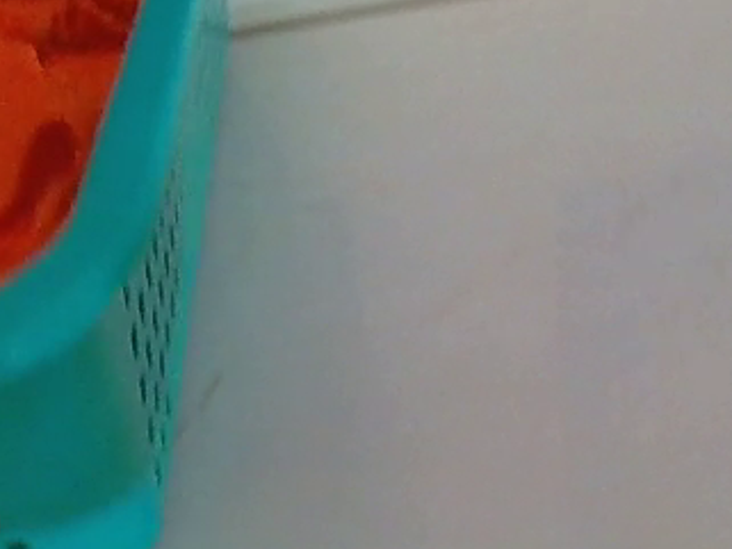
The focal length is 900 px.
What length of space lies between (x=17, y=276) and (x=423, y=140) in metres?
0.224

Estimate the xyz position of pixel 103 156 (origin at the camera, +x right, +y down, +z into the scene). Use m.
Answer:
(-0.042, -0.019, 0.145)

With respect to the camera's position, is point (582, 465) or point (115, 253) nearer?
point (115, 253)

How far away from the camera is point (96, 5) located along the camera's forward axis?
0.265 metres

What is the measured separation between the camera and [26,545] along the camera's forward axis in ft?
0.581

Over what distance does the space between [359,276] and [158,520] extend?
102 mm

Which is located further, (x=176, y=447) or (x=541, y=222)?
(x=541, y=222)

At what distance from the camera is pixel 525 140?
0.320m

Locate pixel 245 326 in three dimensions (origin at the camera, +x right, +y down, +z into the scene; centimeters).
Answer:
(-3.6, 1.6, 26.7)

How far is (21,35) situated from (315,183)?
10.9cm

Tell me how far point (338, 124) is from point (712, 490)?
206 mm

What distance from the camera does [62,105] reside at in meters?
0.218

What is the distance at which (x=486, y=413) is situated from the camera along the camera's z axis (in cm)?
22.5

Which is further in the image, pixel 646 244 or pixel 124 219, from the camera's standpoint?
pixel 646 244

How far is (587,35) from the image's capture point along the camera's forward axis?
1.221 ft

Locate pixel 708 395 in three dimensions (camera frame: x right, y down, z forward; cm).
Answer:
(8.4, 3.0, 21.8)

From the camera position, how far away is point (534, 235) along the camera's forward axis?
0.910 ft

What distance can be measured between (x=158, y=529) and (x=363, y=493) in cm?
4.9

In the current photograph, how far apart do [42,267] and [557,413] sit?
0.139 metres

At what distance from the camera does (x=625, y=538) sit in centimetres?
19.1

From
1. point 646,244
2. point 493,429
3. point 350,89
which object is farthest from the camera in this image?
point 350,89

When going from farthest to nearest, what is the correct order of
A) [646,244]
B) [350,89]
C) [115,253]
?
1. [350,89]
2. [646,244]
3. [115,253]

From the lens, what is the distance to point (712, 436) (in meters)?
0.208
